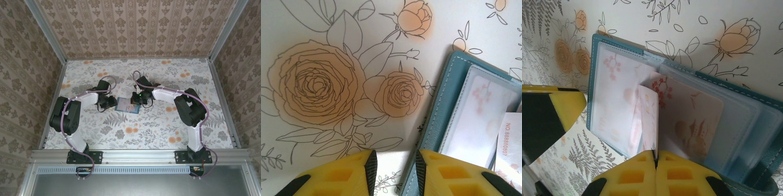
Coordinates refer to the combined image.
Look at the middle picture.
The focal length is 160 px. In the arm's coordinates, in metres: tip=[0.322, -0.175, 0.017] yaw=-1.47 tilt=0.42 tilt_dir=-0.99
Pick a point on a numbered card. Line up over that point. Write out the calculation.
Numbered card: at (510, 143)
Where the gripper would land: (393, 152)
Gap right in the image: about 0.089 m
Gap up in the image: about -0.007 m (measured parallel to the ground, though from here the point appears above the landing spot)
Image right, in the arm's axes = (cos(yaw), sin(yaw)) = (cos(-1.47), sin(-1.47)) = (0.101, -0.995)
Image up, in the arm's axes = (-sin(yaw), cos(yaw)) = (0.995, 0.101)
Move = gap right * image right + gap up * image up = 0.089 * (0.101, -0.995) + (-0.007) * (0.995, 0.101) = (0.002, -0.089) m
Goal = tip + move = (0.322, -0.175) + (0.002, -0.089) = (0.324, -0.264) m
Length of the move = sqrt(0.002^2 + (-0.089)^2) = 0.089 m
Lined up already (within 0.02 m)? 0.089 >= 0.02, so no
